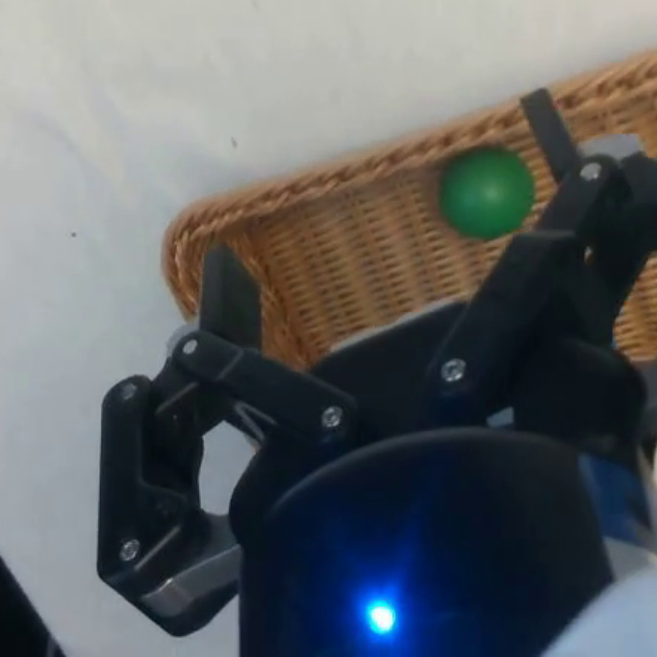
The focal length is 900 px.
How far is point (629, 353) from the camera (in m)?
0.475
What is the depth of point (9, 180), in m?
0.504
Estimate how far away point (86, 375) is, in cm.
56.3
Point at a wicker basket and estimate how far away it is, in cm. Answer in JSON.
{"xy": [345, 241], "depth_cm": 46.8}
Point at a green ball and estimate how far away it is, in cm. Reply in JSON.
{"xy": [486, 188], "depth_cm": 40.6}
